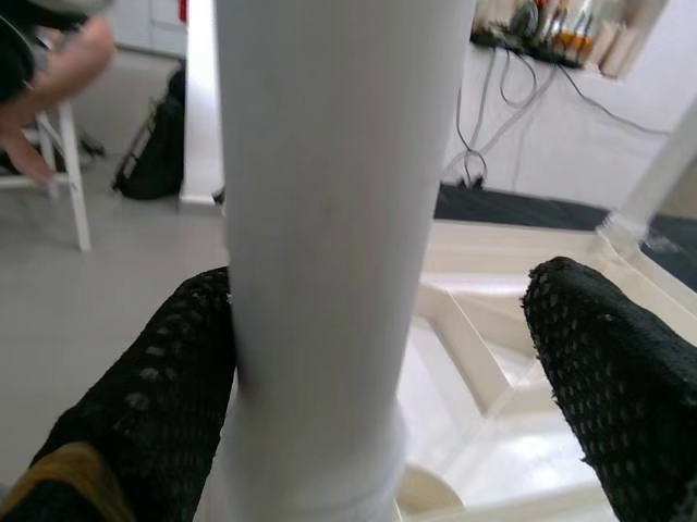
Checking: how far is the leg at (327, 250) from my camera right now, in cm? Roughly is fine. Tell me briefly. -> In camera coordinates, the leg at (327, 250) has a depth of 6 cm.
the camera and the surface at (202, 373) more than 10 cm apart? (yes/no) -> no
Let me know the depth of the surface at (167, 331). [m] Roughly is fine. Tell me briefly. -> The camera is separated from the surface at (167, 331) by 0.07 m.
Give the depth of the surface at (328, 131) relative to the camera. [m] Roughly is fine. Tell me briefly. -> In this image, the depth of the surface at (328, 131) is roughly 0.06 m.
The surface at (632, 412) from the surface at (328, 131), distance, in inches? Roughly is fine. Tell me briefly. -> The surface at (632, 412) and the surface at (328, 131) are 2 in apart.
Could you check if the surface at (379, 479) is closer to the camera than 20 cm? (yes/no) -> yes
